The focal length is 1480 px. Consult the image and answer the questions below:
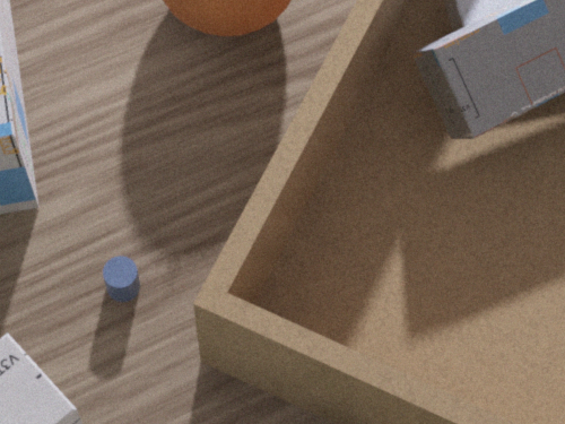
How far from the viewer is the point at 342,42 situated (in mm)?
663

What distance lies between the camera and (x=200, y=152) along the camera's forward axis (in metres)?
0.723

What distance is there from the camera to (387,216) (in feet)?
2.320

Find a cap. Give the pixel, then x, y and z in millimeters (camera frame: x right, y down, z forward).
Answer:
(121, 278), at (-73, 30, 676)

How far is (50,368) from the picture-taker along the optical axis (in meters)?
0.678

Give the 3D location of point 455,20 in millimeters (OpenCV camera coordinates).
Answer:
(87, -96, 738)

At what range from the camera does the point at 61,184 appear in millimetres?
715

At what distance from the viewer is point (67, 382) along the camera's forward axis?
675 mm

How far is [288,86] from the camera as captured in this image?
0.739m

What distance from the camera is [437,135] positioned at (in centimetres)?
72.5

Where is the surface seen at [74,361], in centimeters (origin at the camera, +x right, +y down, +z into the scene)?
(-9.5, 6.8, 67.9)

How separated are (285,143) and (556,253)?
150 mm
